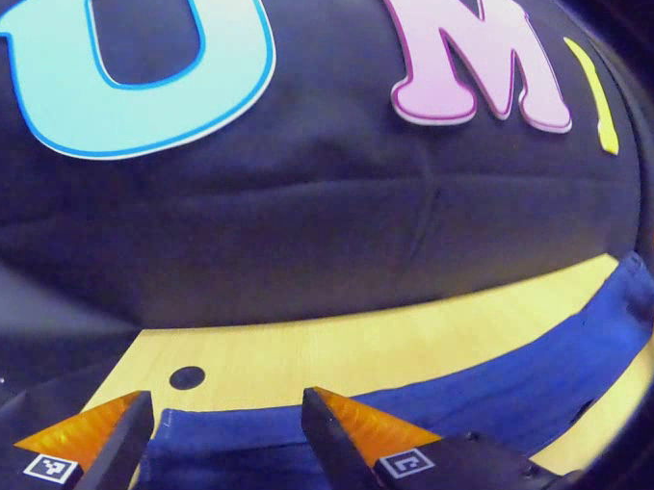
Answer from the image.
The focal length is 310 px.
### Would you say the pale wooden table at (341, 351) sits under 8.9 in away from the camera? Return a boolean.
false

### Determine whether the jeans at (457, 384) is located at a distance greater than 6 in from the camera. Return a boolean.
true

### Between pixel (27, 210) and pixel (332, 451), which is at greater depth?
pixel (27, 210)

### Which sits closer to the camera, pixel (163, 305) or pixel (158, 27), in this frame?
pixel (158, 27)

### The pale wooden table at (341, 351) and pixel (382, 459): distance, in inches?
13.8 in

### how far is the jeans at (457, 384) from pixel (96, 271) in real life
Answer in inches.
20.5 in

